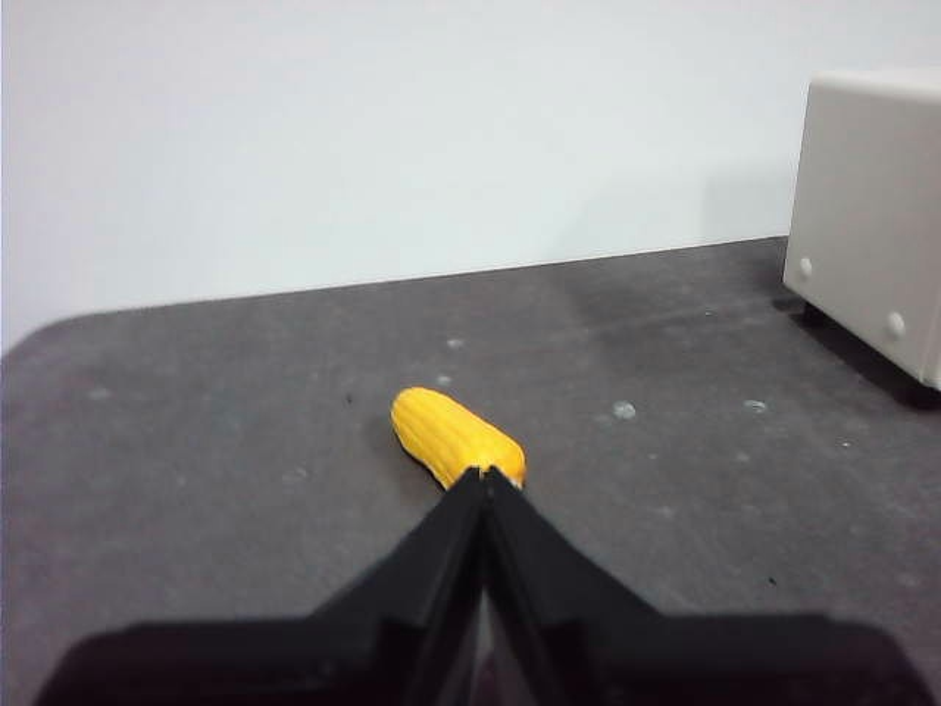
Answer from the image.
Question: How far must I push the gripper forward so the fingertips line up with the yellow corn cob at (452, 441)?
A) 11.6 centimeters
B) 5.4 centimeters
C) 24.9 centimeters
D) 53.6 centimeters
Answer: C

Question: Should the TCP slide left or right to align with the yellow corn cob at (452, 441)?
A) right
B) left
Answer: B

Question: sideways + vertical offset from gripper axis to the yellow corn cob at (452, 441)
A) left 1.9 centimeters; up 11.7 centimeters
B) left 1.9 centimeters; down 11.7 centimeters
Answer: B

